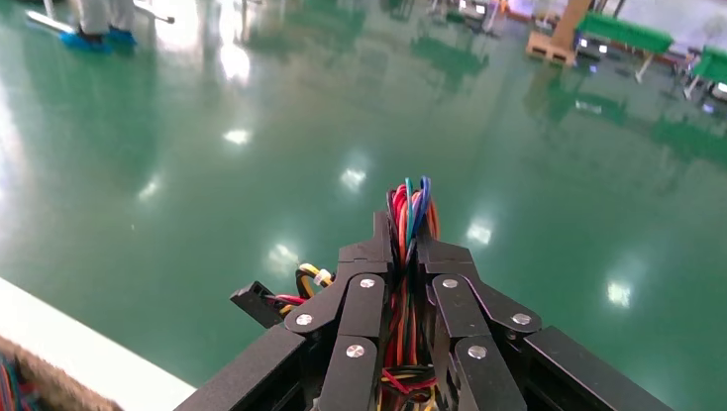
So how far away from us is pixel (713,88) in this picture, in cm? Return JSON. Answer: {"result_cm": 520}
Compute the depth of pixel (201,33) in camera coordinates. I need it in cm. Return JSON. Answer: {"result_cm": 357}
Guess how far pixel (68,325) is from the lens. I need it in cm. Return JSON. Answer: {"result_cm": 69}
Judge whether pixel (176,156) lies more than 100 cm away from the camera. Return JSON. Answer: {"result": true}
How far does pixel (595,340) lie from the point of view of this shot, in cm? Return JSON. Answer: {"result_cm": 179}
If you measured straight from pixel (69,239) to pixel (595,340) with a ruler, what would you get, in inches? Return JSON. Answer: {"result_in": 86}
